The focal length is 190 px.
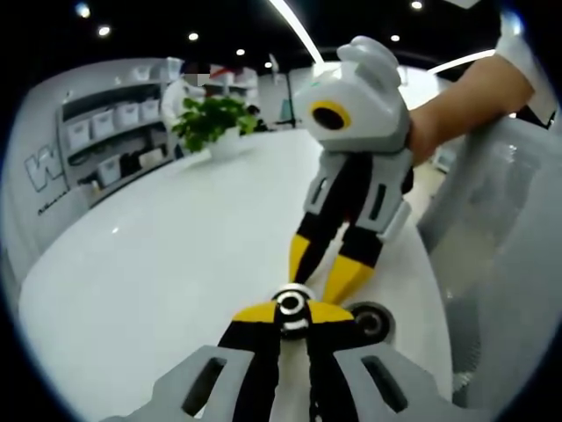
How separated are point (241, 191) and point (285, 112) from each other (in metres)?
1.779

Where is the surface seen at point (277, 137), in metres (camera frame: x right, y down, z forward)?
(-0.062, -0.517, 1.148)

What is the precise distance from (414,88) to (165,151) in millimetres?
5653

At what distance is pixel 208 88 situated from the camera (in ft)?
8.171

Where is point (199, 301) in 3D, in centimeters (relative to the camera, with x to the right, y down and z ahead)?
(-8.3, 8.0, 15.0)

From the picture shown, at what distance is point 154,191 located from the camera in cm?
50.4

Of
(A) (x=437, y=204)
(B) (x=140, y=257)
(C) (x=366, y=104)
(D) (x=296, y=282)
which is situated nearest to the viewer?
(C) (x=366, y=104)

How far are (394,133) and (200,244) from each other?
24.4 centimetres

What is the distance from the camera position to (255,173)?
0.475 m

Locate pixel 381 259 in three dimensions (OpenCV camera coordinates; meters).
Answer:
(0.098, 0.045, 0.174)

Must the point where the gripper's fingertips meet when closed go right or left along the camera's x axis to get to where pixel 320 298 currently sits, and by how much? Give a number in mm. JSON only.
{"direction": "right", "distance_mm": 24}

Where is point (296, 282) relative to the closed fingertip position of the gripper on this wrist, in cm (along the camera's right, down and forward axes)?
(0.4, -0.4, 3.2)

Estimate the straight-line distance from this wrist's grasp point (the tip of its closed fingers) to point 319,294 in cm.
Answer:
4.2

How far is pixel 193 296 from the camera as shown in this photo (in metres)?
0.155

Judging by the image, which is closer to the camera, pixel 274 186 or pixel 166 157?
pixel 274 186

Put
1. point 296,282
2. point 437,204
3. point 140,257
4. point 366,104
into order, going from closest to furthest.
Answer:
point 366,104 < point 296,282 < point 437,204 < point 140,257

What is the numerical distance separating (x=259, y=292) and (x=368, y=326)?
0.323 feet

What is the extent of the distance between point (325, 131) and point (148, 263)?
0.863ft

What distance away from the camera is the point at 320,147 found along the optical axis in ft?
2.349

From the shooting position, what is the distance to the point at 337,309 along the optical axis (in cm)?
9.1

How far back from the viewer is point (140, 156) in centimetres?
161.4

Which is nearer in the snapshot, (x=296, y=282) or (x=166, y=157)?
(x=296, y=282)

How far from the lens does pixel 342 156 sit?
0.488 feet

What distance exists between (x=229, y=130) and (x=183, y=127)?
0.197 m

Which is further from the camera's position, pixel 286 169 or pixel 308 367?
pixel 286 169

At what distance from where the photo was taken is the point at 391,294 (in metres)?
0.136

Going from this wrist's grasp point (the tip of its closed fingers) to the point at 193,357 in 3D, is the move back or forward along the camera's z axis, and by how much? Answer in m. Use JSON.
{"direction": "back", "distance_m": 0.065}
